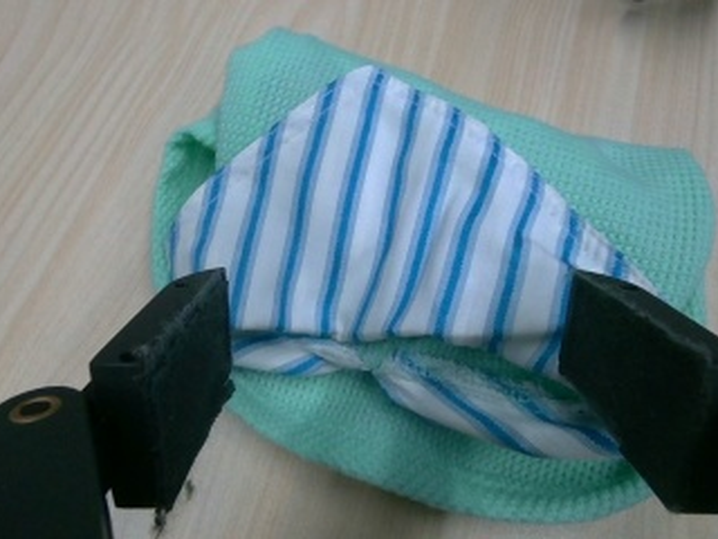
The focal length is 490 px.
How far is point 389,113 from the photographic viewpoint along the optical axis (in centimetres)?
14.7

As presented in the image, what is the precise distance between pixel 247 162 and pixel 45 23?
0.132 metres

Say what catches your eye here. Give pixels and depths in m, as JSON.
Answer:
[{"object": "mint green cloth", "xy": [654, 203], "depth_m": 0.141}, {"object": "blue-striped white cloth", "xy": [384, 225], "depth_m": 0.139}]

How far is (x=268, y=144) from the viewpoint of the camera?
148 millimetres

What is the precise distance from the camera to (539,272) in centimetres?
12.3

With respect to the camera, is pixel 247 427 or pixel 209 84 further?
pixel 209 84

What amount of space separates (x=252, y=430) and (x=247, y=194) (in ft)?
0.233

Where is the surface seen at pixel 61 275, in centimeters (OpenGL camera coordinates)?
(-10.0, -0.2, -16.2)

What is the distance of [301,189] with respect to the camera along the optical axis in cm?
14.3

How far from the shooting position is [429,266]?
131mm

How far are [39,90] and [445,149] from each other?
0.534 feet

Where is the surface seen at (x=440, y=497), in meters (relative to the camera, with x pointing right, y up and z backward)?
(0.023, -0.064, -0.136)

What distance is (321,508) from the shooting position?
0.139m

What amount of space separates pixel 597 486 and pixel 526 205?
8.1 cm

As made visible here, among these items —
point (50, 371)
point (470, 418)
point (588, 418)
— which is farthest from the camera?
point (50, 371)

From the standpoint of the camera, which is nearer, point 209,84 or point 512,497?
point 512,497

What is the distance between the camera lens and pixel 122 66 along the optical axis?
19.4 centimetres

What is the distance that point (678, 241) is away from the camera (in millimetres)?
137
